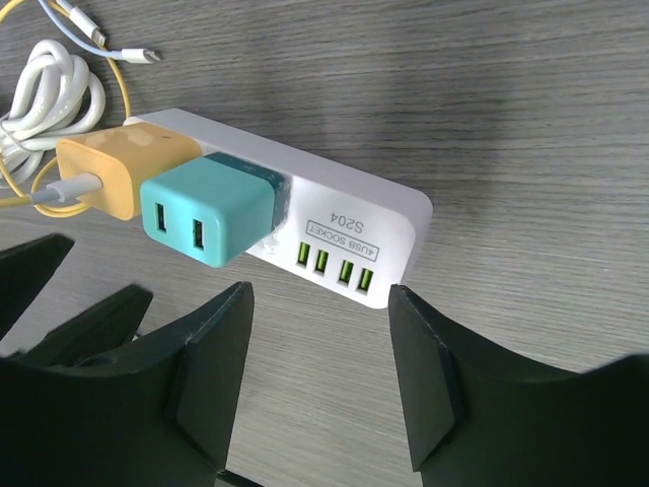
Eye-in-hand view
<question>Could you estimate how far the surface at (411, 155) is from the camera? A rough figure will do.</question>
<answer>About 17 cm from the camera.</answer>
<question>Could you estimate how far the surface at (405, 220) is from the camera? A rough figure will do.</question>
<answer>About 16 cm from the camera.</answer>
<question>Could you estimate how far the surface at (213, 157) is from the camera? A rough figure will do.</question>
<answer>About 17 cm from the camera.</answer>
